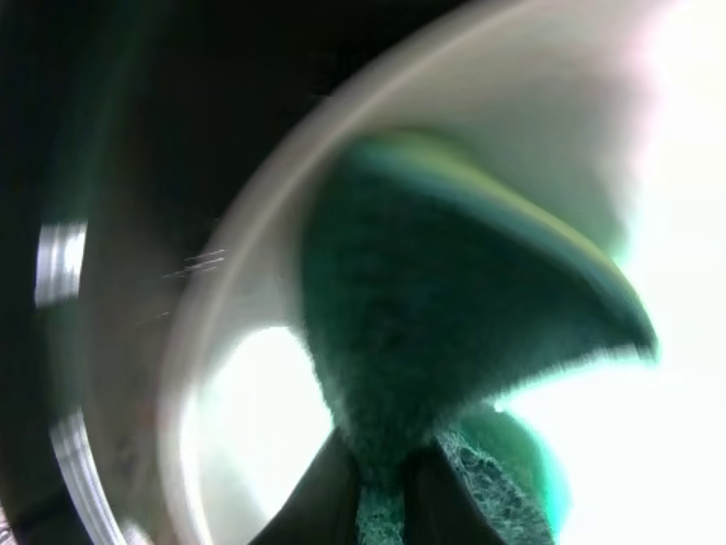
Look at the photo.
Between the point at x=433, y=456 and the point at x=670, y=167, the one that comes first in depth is the point at x=433, y=456.
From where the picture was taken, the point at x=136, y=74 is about 0.090 m away.
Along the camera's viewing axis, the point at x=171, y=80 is 0.091 m out.
